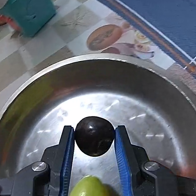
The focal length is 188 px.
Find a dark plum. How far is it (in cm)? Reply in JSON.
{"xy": [94, 140], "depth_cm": 11.5}
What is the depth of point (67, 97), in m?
0.22
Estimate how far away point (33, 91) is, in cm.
20.8
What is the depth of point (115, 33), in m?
0.25
